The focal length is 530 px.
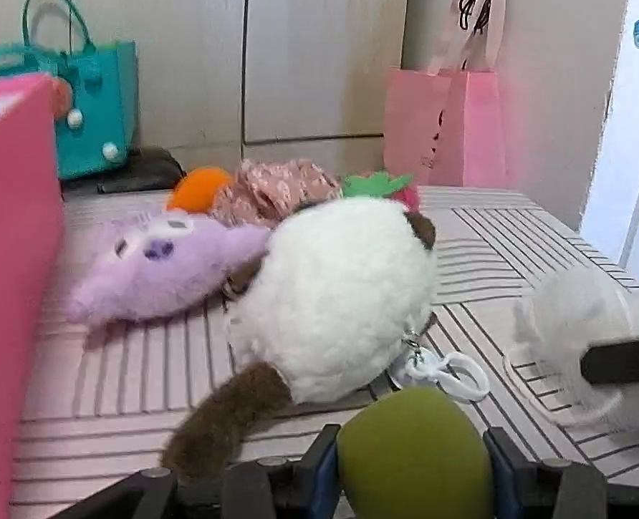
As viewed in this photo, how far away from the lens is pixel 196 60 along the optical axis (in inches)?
39.41

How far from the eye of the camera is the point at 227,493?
9.2 centimetres

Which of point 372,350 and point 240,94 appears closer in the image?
point 372,350

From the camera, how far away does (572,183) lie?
630mm

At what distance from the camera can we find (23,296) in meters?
0.23

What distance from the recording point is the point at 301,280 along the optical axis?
0.19m

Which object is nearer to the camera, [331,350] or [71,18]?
[331,350]

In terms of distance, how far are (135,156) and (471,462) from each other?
931 millimetres

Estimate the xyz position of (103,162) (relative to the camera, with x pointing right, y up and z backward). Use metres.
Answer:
(-0.371, 0.169, -0.853)

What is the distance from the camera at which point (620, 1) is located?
50.3 centimetres

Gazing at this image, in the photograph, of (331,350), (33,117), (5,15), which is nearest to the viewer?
(331,350)

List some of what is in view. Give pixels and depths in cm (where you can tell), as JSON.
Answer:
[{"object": "pouf", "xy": [589, 338], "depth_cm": 20.1}, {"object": "striped table", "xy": [582, 259]}, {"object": "teardrop sponge", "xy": [414, 481], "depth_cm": 12.0}]

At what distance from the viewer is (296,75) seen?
1.08 m

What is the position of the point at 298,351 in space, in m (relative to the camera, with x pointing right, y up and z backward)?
(-0.008, -0.032, -0.187)

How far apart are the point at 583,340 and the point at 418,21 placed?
102.9 centimetres

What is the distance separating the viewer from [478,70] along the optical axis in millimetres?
800

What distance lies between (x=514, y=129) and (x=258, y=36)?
55.8 cm

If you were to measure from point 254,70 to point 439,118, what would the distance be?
428mm
